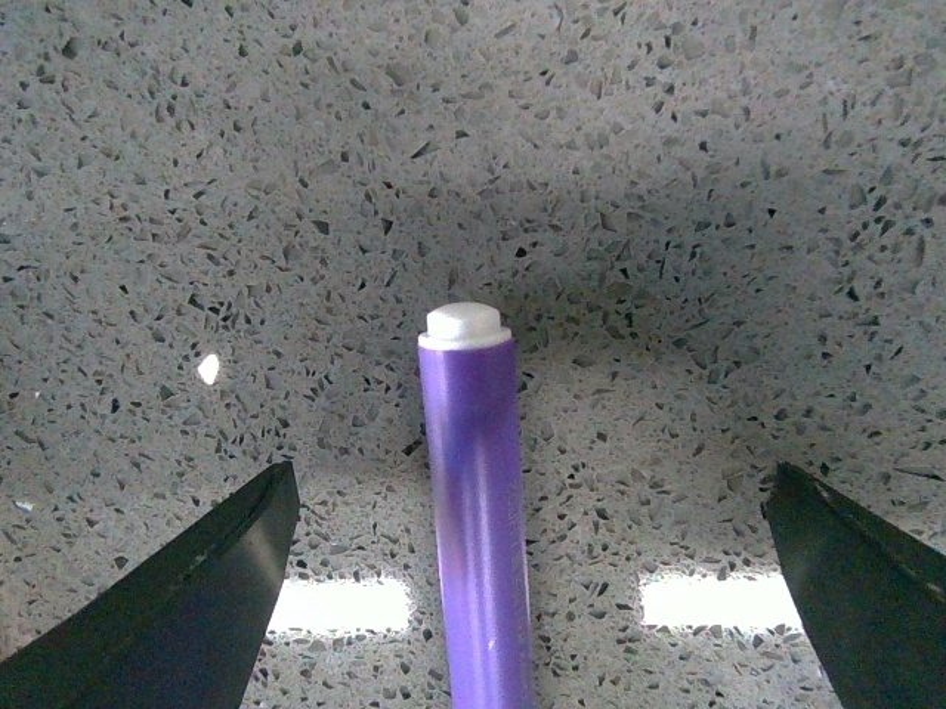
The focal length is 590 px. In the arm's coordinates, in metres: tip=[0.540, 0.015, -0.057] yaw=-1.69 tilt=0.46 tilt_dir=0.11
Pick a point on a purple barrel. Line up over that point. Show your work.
Purple barrel: at (476, 517)
Where the gripper would land: (524, 487)
Offset right in the image ~ -0.008 m
Offset up in the image ~ -0.004 m
Image right, in the arm's axes = (cos(yaw), sin(yaw)) = (cos(-1.69), sin(-1.69)) = (-0.119, -0.993)
Image up, in the arm's axes = (-sin(yaw), cos(yaw)) = (0.993, -0.119)
Move = offset right * image right + offset up * image up = -0.008 * (-0.119, -0.993) + (-0.004) * (0.993, -0.119) = (-0.003, 0.008) m
Goal = tip + move = (0.540, 0.015) + (-0.003, 0.008) = (0.537, 0.023) m
Length of the move = sqrt((-0.003)**2 + 0.008**2) = 0.009 m
Already lined up (within 0.02 m)? 0.009 < 0.02, so yes
